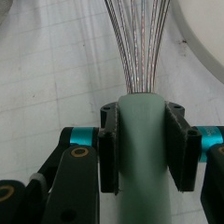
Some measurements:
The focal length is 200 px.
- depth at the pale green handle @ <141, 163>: 8.0 cm
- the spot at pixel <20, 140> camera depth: 12.7 cm
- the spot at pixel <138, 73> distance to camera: 9.8 cm
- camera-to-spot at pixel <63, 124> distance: 12.6 cm
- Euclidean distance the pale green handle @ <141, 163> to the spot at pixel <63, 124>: 6.3 cm
